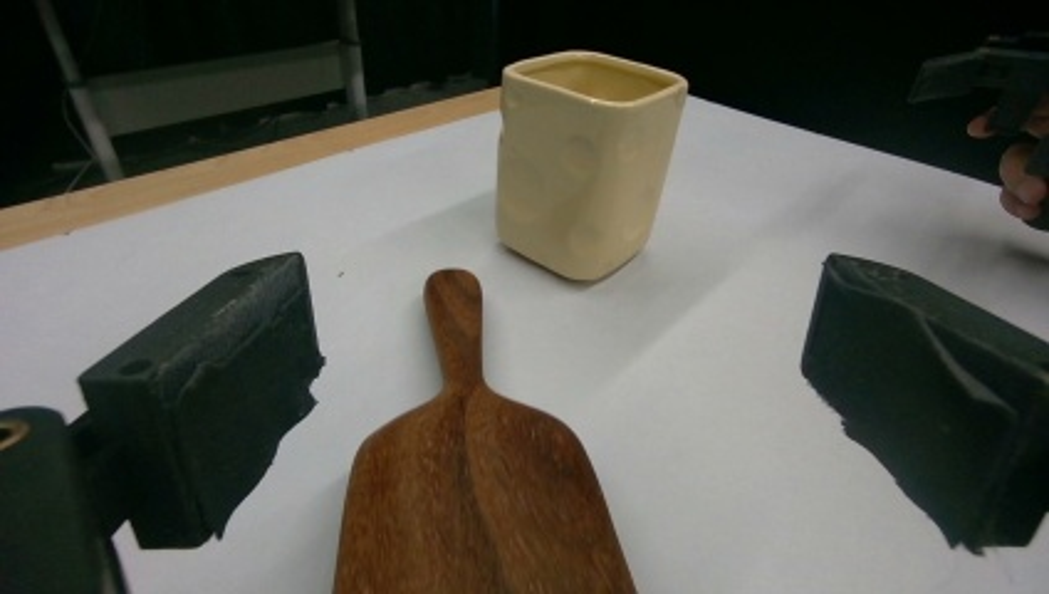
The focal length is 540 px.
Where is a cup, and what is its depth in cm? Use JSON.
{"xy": [590, 162], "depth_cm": 26.8}
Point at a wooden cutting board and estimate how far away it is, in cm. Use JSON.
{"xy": [478, 496], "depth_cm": 15.6}
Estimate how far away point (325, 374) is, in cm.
24.6
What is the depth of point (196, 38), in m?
1.690
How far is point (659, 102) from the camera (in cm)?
26.7
